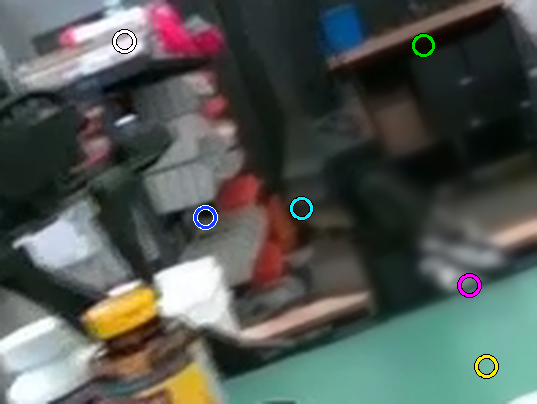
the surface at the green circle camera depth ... 3.68 m
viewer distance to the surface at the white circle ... 2.78 m
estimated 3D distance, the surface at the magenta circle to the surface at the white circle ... 2.22 m
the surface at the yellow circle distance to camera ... 0.57 m
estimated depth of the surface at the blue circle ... 3.01 m
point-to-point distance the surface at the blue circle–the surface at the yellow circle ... 2.47 m
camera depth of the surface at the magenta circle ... 0.72 m
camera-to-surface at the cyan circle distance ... 0.69 m
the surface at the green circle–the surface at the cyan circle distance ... 3.12 m
